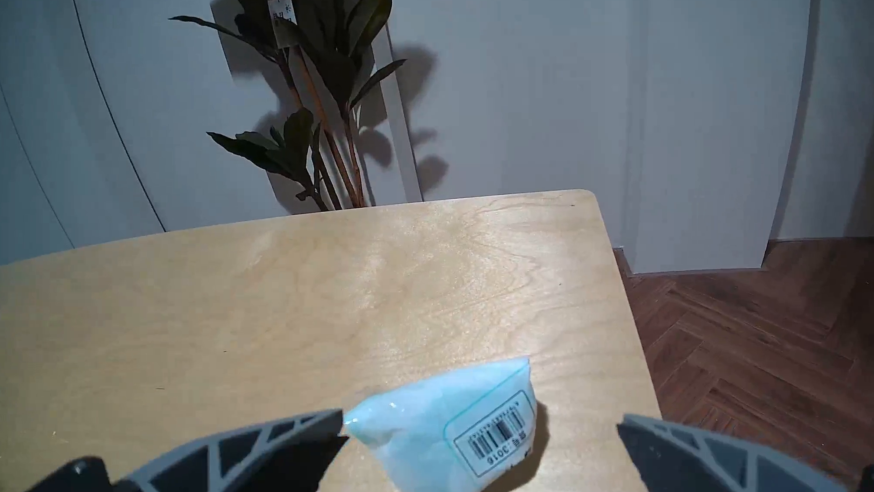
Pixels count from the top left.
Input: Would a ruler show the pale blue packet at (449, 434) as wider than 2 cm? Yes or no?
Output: Yes.
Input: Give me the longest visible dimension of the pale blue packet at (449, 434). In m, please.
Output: 0.077 m.
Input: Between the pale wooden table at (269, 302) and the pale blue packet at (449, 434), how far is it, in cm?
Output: 23.8 cm.
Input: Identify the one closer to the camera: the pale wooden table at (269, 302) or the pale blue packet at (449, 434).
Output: The pale blue packet.
